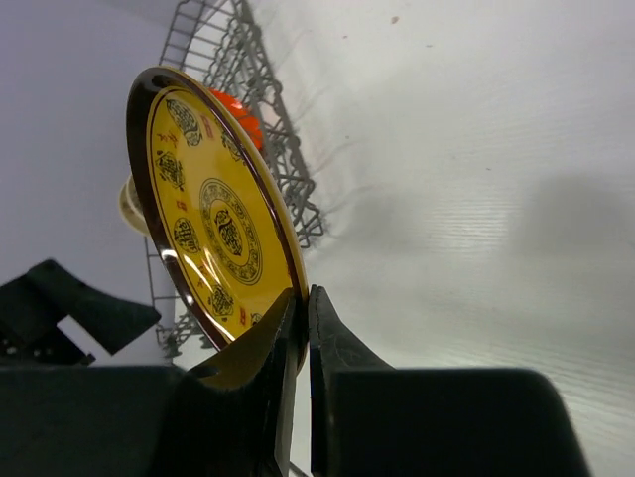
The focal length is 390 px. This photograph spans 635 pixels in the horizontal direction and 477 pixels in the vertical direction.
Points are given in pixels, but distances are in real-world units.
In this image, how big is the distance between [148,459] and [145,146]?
0.703 ft

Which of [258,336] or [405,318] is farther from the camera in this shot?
[405,318]

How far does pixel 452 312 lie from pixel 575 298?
0.09m

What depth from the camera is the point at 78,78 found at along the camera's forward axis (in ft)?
2.40

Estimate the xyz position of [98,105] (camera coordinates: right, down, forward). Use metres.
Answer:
(-0.429, -0.263, 0.755)

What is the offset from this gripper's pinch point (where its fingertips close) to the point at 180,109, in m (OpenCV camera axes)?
(-0.060, -0.081, 0.033)

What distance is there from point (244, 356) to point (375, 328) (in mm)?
307

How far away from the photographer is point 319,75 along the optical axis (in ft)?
1.53

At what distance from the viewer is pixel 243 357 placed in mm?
81

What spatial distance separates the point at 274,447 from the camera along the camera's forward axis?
0.06m

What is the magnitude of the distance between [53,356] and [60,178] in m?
0.53

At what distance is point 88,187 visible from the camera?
2.476ft

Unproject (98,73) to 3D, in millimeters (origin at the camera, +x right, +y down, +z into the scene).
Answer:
(-427, -325, 751)

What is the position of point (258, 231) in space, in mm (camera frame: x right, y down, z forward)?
(-27, -5, 175)

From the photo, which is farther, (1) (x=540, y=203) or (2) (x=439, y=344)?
(2) (x=439, y=344)

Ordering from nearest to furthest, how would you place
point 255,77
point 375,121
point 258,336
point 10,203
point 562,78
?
point 258,336 → point 562,78 → point 375,121 → point 255,77 → point 10,203

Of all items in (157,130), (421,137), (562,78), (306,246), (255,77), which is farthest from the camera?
(255,77)

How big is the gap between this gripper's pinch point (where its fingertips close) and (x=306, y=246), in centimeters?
31.5

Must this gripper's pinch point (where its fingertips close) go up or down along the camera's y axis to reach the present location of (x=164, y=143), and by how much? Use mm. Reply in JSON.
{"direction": "up", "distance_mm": 71}

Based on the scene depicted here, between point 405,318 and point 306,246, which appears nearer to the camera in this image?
point 405,318

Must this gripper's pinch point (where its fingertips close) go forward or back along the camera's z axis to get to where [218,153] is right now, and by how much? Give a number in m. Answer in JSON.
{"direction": "forward", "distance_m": 0.029}

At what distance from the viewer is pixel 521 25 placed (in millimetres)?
278

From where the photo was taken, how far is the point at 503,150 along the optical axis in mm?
284

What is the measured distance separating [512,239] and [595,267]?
54 mm

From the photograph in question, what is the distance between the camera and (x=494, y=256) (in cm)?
28.5

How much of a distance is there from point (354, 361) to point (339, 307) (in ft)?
1.12

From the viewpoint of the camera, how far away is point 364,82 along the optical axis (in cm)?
40.4
